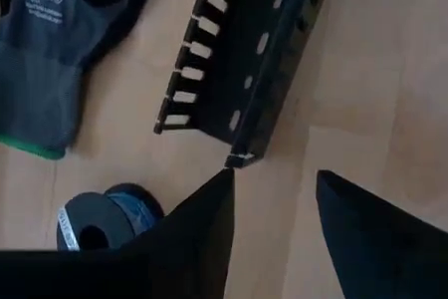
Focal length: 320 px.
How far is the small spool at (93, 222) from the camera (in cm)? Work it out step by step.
Actual size ≈ 6.9 cm
Edges: (57, 231), (159, 206)
Size in pixels = √((159 - 57)² + (231 - 206)²) = 105 px
Depth = focal length · actual size / size in pixels = 320 · 6.9 / 105 = 21.0 cm
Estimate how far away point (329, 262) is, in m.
0.187
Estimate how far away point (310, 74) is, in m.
0.188
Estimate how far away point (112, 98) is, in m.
0.241
